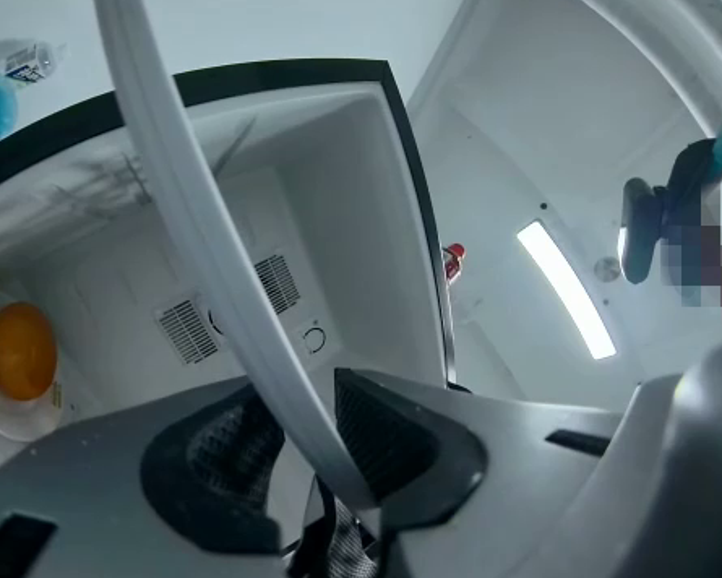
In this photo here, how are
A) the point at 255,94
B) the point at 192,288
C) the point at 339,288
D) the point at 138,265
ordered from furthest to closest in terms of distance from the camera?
the point at 339,288 > the point at 192,288 > the point at 138,265 > the point at 255,94

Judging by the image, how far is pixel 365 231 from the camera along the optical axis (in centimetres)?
26.5

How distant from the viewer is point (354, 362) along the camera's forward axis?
436 millimetres

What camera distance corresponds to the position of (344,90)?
13.6cm

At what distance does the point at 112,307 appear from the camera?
0.593ft

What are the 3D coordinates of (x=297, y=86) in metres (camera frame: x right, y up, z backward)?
(-0.034, 0.126, -0.117)

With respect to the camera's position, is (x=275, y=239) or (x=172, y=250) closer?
(x=172, y=250)

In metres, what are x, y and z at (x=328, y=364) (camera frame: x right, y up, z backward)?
(-0.055, -0.137, -0.442)

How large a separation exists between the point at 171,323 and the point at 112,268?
93mm

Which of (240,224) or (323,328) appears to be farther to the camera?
(323,328)

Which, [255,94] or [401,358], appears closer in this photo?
[255,94]

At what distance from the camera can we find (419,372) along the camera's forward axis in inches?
12.84

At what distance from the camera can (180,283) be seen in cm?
24.2

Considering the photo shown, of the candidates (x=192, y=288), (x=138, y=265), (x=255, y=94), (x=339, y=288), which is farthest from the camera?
(x=339, y=288)

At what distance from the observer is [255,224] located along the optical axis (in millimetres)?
309

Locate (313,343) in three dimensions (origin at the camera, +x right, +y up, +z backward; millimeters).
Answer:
(-78, -95, -419)

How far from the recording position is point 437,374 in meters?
0.305

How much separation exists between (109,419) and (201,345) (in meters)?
0.286

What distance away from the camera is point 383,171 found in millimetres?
205

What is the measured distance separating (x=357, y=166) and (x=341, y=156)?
0.077 feet

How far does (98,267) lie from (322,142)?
0.906ft

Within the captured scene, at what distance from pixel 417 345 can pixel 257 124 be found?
281 mm

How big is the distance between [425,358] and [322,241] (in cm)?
20.2
